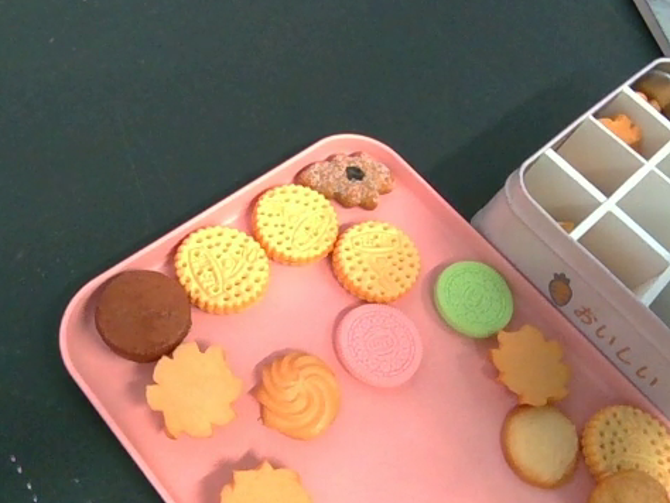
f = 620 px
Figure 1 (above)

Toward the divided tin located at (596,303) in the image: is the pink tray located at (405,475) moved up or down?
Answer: up
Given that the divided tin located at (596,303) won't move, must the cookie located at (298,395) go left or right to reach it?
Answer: right
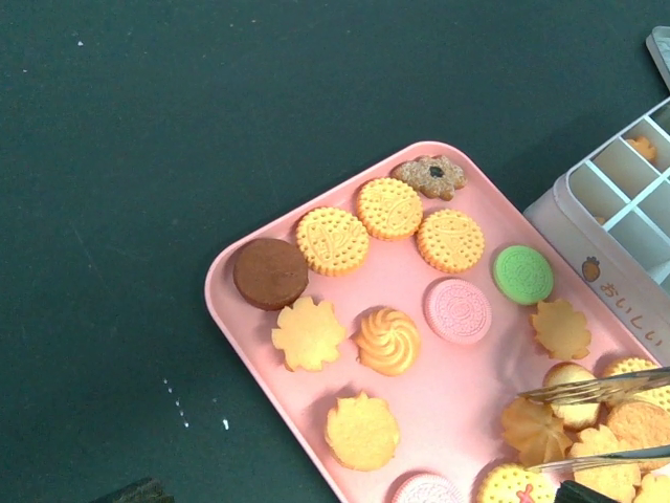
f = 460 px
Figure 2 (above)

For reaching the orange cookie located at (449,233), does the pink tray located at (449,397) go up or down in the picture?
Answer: up
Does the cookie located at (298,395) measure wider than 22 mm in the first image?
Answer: yes
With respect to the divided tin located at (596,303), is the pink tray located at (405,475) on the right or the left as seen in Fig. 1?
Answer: left
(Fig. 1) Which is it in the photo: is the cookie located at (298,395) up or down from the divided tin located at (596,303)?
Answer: down
